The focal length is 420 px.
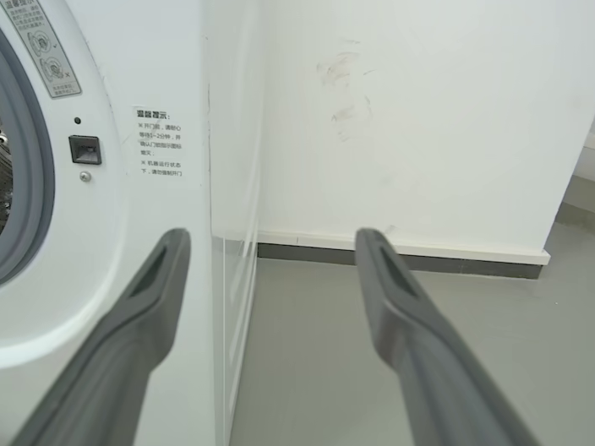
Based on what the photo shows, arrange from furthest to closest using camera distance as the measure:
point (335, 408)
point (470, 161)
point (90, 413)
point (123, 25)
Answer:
point (470, 161)
point (335, 408)
point (123, 25)
point (90, 413)

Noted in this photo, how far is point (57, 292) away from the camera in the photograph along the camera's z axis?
0.377 meters

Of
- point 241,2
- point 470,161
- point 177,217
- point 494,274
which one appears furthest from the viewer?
point 494,274

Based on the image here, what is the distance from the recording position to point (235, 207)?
0.453 metres

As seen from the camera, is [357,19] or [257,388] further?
[357,19]

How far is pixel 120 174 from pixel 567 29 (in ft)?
2.850

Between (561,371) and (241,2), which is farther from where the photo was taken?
(561,371)

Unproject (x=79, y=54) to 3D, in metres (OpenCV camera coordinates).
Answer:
(-0.148, -0.115, 0.271)

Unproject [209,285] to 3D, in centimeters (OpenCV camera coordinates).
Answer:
(-7.3, 5.1, 34.3)

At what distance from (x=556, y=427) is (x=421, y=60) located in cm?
67.6

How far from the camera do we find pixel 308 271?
39.76 inches

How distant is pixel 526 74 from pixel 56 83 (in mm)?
850

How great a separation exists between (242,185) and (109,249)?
201 mm

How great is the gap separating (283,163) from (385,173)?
225mm

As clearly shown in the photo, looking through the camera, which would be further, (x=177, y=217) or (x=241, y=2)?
(x=241, y=2)

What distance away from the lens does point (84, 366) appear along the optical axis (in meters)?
0.071

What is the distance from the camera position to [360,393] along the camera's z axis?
712 millimetres

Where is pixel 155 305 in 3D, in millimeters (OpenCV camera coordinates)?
(-29, 17, 85)

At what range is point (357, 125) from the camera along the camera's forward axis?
34.82 inches

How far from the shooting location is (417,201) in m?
0.963

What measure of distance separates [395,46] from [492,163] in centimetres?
32.8

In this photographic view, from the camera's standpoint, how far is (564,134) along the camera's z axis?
894mm

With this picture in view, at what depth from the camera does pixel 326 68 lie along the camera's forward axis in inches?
32.78
